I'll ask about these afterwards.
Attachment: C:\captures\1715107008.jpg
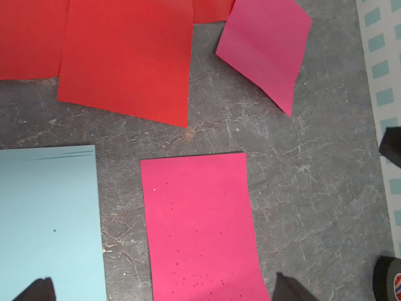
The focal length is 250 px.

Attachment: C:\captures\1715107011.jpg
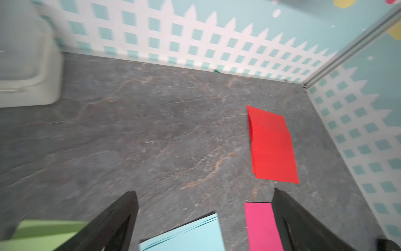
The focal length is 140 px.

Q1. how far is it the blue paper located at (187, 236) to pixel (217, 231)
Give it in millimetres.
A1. 63

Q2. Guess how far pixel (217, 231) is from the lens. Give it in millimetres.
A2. 282

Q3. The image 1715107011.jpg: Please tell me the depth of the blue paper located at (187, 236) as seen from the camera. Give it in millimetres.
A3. 263

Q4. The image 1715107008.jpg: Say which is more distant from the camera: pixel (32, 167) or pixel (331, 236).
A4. pixel (331, 236)

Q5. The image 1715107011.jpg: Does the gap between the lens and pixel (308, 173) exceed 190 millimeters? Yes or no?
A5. Yes

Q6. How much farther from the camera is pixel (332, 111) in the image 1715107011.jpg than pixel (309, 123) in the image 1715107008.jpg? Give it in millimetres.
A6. 182

